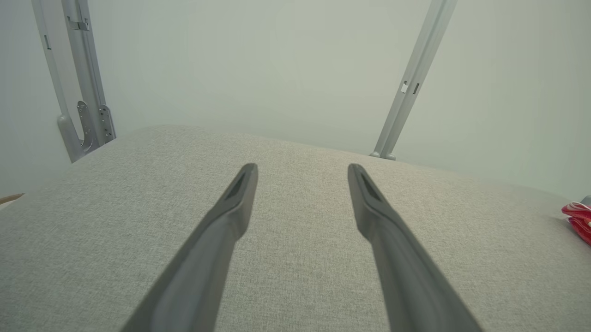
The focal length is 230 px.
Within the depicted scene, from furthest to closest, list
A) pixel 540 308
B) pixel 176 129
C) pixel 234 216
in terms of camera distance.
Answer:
pixel 176 129
pixel 540 308
pixel 234 216

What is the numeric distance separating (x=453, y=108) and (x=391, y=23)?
1.178ft

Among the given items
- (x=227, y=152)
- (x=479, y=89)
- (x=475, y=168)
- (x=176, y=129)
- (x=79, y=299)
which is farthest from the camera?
(x=475, y=168)

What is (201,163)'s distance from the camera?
13.71 inches

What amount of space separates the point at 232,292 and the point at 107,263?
11.9 centimetres

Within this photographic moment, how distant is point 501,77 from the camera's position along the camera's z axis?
0.697 metres

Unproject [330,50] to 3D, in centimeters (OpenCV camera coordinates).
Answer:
(9.9, -31.9, 67.2)

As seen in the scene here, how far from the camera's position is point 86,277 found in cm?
18.4

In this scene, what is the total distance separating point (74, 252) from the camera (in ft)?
0.655

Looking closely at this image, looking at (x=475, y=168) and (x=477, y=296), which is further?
(x=475, y=168)

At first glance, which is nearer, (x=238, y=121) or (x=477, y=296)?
(x=477, y=296)

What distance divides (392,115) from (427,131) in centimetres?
14.9

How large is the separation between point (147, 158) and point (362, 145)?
672 millimetres

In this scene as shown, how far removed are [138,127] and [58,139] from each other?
223 mm

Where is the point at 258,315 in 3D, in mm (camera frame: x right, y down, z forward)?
(-33, 133, 184)

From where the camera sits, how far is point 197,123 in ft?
2.609

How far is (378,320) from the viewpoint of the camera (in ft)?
0.642

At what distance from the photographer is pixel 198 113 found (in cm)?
77.8

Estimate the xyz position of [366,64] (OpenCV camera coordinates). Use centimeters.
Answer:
(21.4, -28.3, 68.9)

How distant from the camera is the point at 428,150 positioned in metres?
0.828

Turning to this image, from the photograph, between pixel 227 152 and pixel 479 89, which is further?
pixel 479 89

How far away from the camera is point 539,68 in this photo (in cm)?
67.9

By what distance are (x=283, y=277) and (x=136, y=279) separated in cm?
13.0
